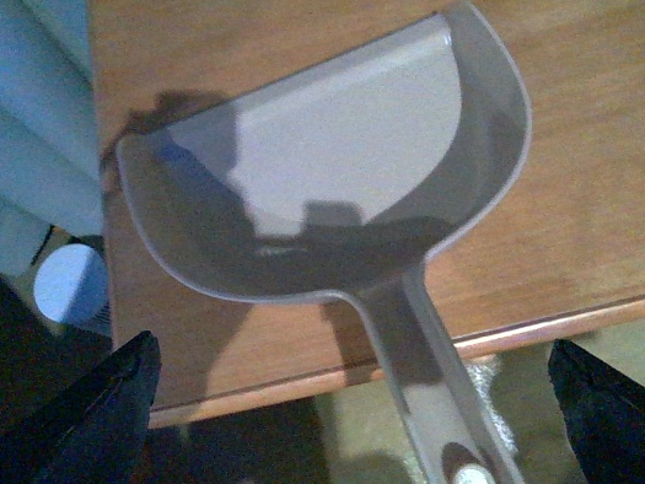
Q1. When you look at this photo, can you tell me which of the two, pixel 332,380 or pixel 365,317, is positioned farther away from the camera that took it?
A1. Pixel 332,380 is more distant.

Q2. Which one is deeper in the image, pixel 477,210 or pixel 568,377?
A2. Pixel 477,210 lies farther out.

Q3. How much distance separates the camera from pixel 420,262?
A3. Approximately 21.2 centimetres.

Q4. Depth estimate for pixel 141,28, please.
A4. That's 36.0 centimetres.

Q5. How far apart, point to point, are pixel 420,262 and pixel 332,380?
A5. About 9.2 centimetres apart.

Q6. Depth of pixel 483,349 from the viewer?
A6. Maybe 26.2 centimetres.

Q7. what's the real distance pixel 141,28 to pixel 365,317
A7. It's about 28.8 centimetres.

